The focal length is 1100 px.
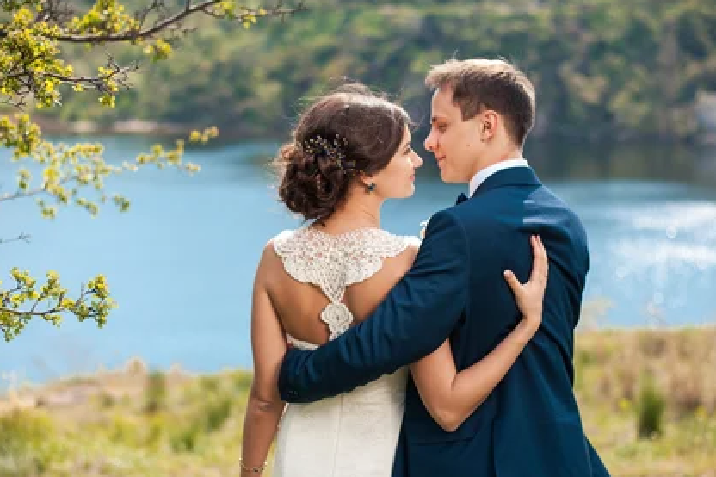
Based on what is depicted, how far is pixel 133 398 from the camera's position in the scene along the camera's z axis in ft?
36.4

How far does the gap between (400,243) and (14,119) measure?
230cm

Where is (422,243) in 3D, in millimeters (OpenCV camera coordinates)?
(156, 13, 2653)

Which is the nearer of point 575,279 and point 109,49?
point 575,279

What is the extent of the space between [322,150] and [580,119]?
75.7m

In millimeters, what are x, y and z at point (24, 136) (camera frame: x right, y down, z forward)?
(-1262, -384, 4183)

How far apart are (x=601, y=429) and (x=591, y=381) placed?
5.17 ft

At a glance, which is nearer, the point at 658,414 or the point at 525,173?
the point at 525,173

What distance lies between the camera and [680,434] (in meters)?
7.99

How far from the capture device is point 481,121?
278 centimetres

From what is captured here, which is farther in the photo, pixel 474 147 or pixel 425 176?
pixel 425 176

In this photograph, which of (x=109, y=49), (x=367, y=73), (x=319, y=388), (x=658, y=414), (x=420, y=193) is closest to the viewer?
(x=319, y=388)

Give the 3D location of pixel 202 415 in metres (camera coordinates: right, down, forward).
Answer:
(-1.34, 1.52, 9.45)

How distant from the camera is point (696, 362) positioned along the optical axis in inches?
391

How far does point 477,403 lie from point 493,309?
0.78 ft

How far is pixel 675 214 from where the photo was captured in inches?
1632

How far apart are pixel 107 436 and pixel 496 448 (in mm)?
6820

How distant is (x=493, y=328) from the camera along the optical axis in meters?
2.71

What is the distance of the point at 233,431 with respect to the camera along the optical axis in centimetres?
916

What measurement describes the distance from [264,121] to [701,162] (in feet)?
95.9

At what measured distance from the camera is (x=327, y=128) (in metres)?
2.73

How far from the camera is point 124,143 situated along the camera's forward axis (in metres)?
61.9

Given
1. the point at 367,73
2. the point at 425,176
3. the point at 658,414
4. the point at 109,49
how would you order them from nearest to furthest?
the point at 109,49 → the point at 658,414 → the point at 425,176 → the point at 367,73
